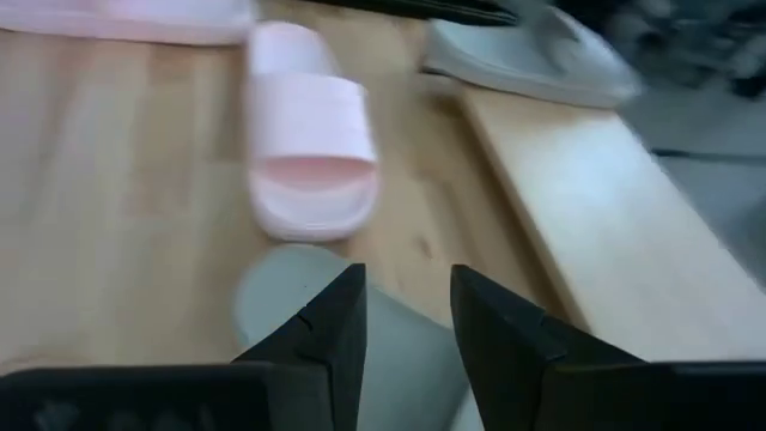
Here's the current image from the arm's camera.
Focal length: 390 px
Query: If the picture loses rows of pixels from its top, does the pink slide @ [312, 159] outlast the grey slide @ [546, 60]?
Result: Yes.
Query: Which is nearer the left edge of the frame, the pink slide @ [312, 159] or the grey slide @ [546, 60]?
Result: The pink slide.
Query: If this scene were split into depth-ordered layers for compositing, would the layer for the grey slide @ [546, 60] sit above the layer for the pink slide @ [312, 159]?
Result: No.
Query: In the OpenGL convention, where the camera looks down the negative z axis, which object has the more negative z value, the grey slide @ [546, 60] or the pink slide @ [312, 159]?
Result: The grey slide.
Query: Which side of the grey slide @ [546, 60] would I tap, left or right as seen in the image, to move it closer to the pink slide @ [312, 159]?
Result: Right.
